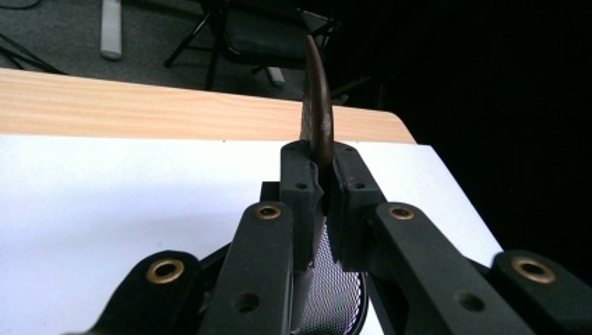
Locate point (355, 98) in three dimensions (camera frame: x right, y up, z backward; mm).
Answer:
(300, 350, -1530)

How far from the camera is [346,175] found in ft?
0.302

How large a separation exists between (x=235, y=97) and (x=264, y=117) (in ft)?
0.163

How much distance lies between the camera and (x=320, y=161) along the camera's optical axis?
101 millimetres

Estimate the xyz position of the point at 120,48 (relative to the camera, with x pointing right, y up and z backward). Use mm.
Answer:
(-687, 470, -1180)

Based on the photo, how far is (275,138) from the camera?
0.408 m

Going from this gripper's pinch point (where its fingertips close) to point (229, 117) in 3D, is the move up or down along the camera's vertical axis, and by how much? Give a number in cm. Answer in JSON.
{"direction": "up", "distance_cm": 6.6}

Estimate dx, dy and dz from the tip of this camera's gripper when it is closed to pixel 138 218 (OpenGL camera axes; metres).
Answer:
(-0.139, -0.040, -0.137)

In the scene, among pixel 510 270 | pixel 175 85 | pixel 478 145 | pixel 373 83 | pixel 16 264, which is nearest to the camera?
pixel 510 270

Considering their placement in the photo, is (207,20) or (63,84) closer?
(63,84)

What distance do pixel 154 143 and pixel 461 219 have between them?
43.8 centimetres

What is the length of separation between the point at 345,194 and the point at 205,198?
226mm

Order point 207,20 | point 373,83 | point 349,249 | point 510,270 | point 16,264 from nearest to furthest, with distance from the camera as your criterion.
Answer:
1. point 510,270
2. point 349,249
3. point 16,264
4. point 207,20
5. point 373,83

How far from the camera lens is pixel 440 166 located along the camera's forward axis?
1.724ft

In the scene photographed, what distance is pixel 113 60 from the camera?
1181mm

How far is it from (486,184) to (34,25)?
5.801 feet

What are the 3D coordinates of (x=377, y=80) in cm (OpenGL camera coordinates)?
(38.0, 40.7, -140.6)

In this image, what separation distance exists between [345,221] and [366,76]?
1.465 meters

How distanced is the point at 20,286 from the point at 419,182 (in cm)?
46.3

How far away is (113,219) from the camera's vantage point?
0.239m

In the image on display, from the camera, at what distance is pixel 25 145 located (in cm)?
24.0

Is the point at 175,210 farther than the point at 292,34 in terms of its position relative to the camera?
No

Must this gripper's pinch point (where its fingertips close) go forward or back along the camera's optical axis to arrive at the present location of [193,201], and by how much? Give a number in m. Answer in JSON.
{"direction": "forward", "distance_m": 0.168}

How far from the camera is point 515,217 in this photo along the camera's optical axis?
102.7 cm

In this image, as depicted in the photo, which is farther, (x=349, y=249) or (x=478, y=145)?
(x=478, y=145)

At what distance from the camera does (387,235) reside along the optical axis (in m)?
0.068

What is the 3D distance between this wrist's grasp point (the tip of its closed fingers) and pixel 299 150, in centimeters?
1.2
